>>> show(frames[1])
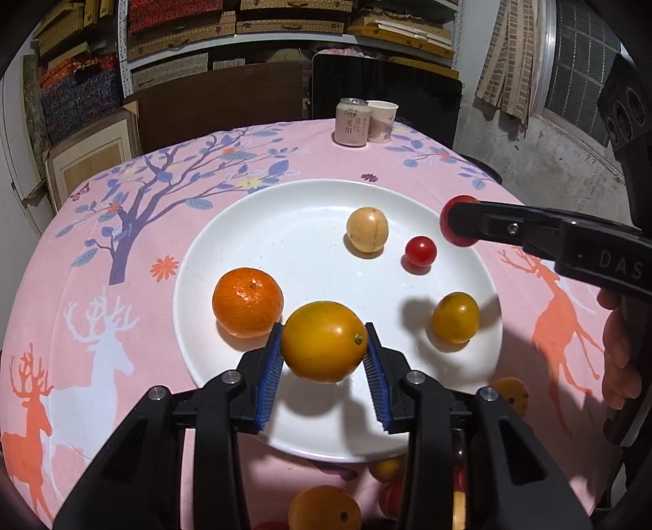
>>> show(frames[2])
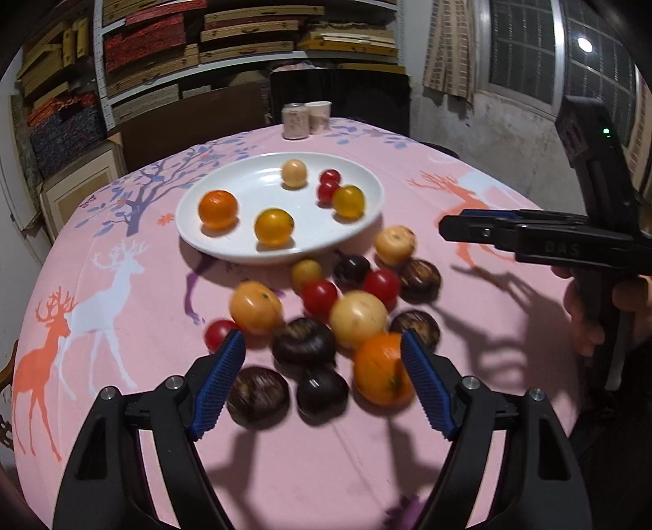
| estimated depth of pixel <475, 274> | 8.9 inches |
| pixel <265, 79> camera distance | 45.1 inches |
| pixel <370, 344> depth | 5.7 inches |
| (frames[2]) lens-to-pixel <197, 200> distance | 11.8 inches |
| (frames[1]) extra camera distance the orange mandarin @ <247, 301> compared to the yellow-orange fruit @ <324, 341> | 1.9 inches |
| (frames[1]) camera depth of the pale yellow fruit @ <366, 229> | 8.4 inches |
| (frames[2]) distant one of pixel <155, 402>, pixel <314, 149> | Pixel <314, 149> |
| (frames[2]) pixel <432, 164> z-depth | 16.8 inches |
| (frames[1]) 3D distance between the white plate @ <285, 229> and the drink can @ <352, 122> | 11.5 inches |
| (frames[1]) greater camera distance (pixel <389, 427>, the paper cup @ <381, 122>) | The paper cup @ <381, 122> |
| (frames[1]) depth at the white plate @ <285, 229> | 9.6 inches |
